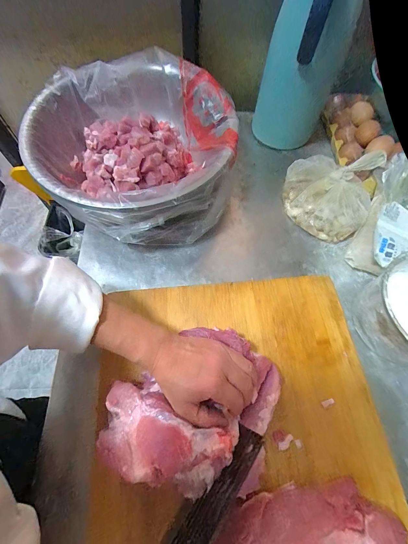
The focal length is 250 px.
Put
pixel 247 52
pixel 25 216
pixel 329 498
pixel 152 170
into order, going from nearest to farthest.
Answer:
pixel 329 498 < pixel 152 170 < pixel 247 52 < pixel 25 216

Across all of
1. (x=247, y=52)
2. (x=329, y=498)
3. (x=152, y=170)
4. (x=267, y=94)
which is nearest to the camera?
(x=329, y=498)

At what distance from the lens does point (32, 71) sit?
1.954ft

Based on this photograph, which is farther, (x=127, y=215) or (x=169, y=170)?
(x=169, y=170)

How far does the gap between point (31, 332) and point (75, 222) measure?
83.5 centimetres

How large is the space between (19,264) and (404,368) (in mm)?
522

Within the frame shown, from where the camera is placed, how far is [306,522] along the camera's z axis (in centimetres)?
26.0

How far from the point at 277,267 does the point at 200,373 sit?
0.836ft

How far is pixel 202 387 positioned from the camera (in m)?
0.264

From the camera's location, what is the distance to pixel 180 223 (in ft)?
1.388

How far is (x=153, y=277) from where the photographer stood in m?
0.439

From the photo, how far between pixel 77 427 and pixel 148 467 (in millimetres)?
187

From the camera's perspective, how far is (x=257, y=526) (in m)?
0.263

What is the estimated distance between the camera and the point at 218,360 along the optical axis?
28.3 cm

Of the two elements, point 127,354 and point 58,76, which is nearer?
point 127,354

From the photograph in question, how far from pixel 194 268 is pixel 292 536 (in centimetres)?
34.9

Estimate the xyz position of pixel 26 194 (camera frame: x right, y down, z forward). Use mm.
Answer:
(-1011, -441, 1429)

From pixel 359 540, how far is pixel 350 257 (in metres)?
0.365

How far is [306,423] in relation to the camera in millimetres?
332

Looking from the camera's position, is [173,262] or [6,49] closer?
[173,262]

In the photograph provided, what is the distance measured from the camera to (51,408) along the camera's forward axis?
1.232 ft

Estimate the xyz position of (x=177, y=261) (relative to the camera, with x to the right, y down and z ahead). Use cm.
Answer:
(-4.7, -1.9, 44.8)

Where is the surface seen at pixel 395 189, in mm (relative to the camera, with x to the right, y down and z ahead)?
(343, -148, 449)
